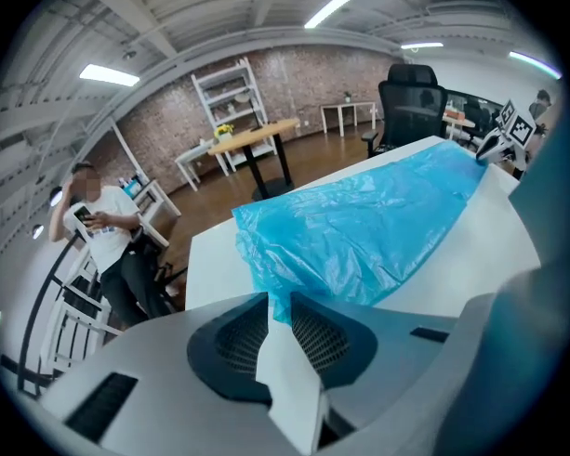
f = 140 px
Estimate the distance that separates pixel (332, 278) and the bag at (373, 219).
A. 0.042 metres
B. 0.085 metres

B

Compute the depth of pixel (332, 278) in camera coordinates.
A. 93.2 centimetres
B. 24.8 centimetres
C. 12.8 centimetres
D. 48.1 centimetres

C

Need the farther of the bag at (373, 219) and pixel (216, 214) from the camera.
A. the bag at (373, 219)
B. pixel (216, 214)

B

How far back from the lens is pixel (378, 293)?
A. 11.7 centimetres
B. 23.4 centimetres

A

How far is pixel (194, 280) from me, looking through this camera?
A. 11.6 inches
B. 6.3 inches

B

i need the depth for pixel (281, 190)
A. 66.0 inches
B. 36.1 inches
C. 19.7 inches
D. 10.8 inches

A

